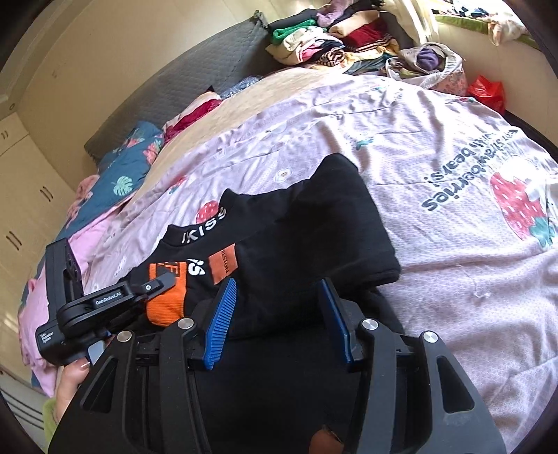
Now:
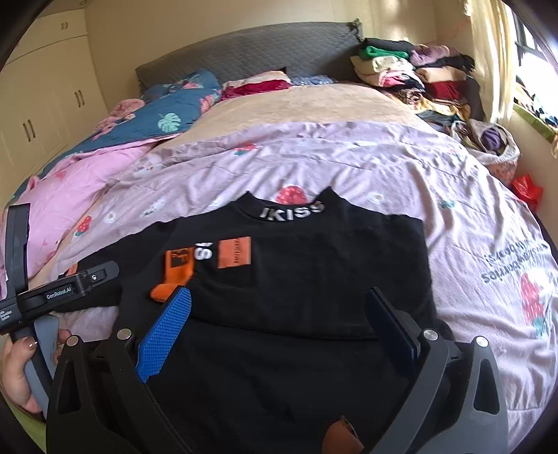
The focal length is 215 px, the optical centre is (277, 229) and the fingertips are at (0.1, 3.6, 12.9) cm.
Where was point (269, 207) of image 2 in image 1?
[186, 231]
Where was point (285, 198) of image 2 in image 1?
[204, 216]
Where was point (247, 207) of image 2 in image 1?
[172, 239]
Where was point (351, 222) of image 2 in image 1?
[252, 213]
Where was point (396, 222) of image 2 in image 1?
[293, 193]
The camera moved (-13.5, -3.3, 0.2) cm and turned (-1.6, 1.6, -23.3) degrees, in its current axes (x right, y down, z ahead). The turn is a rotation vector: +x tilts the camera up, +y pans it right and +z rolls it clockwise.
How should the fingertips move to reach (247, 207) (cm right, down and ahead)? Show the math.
Match in image 1: (172, 239)
Lens distortion: too large to triangulate
Depth by eye ~ 32.9 cm
Right of the camera = (x - centre x) * depth / focal length = (247 - 277) * 32.9 / 215 = -4.6 cm
Down from the camera = (y - centre y) * depth / focal length = (207 - 229) * 32.9 / 215 = -3.4 cm
Offset = (right, down, depth) - fingertips = (-4.6, -3.4, 32.9) - (0.1, 3.6, 12.9) = (-4.7, -7.0, 20.0) cm
Between the fingers? no
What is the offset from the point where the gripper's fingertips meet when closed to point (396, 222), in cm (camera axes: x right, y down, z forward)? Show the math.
Match in image 1: (293, 193)
Lens distortion: too large to triangulate
Depth by eye ~ 26.2 cm
Right of the camera ~ 16.4 cm
Down from the camera ~ -0.9 cm
Offset = (right, down, depth) - fingertips = (16.4, -0.9, 26.2) - (0.1, 3.6, 12.9) = (16.3, -4.5, 13.3) cm
Between the fingers? no
